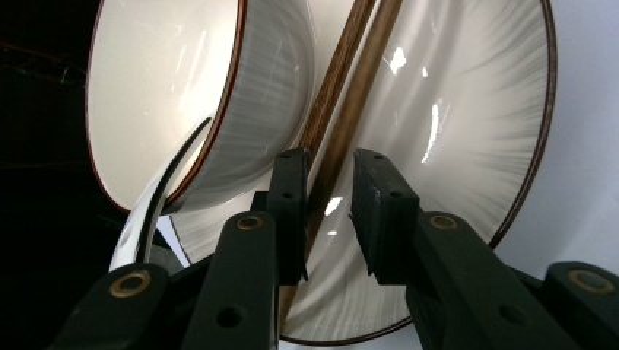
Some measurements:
Q: distance from camera to point (494, 73)?
A: 0.097 meters
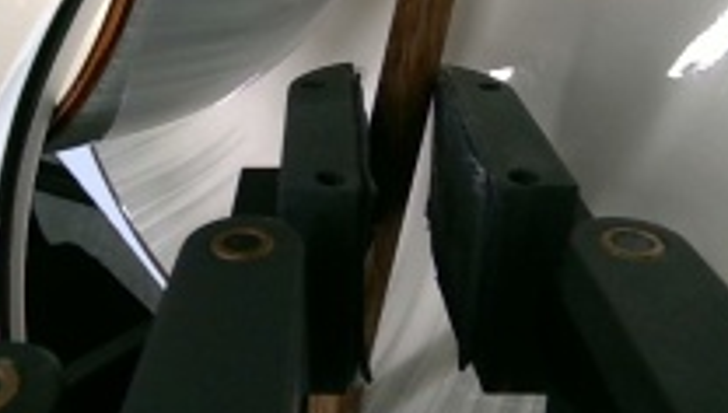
Q: distance from camera to point (19, 218)?
A: 0.077 meters
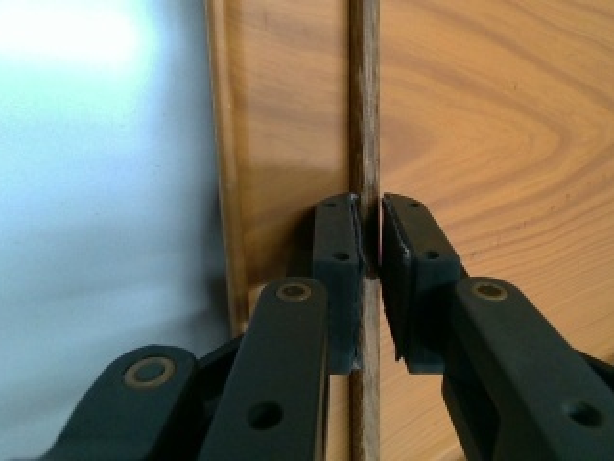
Q: distance from camera to point (91, 339)?
A: 0.087 meters
